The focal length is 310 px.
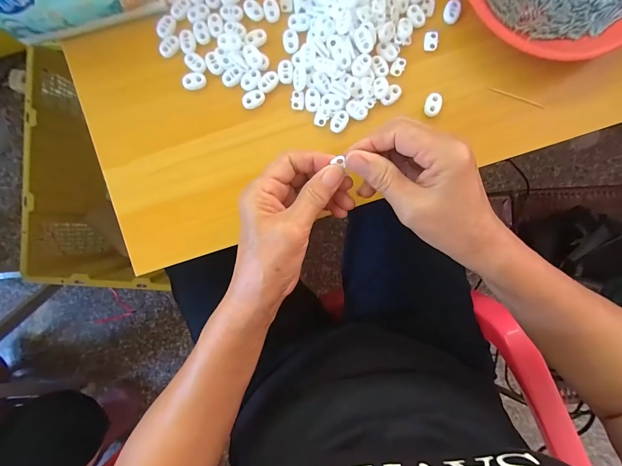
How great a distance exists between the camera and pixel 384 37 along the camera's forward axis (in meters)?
0.291

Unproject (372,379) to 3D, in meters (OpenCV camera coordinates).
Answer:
(0.062, 0.148, 0.313)

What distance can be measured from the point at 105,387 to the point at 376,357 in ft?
2.730

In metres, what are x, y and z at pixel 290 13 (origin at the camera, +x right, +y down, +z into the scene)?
(-0.020, -0.217, 0.297)

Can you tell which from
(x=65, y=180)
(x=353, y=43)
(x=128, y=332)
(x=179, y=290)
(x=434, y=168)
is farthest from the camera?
(x=128, y=332)

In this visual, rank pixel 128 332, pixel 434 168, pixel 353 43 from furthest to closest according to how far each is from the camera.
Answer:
pixel 128 332
pixel 353 43
pixel 434 168

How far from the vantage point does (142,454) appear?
254mm

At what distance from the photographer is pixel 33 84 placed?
1.933ft

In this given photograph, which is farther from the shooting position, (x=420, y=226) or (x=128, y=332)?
(x=128, y=332)

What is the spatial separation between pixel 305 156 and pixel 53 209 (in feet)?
2.112

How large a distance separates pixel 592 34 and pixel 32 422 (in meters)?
0.917

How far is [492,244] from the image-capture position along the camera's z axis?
8.68 inches

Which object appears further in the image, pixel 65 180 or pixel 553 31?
pixel 65 180

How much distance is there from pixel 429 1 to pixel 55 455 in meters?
0.868

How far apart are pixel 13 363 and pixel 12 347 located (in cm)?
4.5

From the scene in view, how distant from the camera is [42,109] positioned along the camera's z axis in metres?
0.598

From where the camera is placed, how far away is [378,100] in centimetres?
30.0

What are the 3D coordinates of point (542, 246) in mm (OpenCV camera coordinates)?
(378, 22, 497)

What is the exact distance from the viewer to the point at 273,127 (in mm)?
306

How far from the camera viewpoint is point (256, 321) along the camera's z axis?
249 millimetres

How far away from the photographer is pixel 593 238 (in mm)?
467

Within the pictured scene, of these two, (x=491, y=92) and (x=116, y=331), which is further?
(x=116, y=331)

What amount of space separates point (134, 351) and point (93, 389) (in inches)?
5.78
